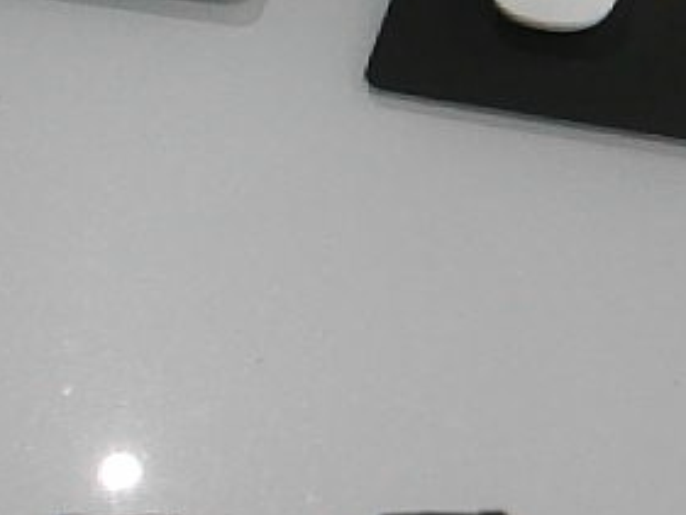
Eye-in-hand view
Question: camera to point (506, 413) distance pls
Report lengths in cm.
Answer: 41cm

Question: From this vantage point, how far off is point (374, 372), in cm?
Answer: 42cm

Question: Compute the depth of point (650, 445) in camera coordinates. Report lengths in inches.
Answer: 16in

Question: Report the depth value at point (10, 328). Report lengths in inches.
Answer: 17in

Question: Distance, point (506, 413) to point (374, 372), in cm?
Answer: 5cm

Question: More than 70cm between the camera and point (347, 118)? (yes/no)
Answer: no

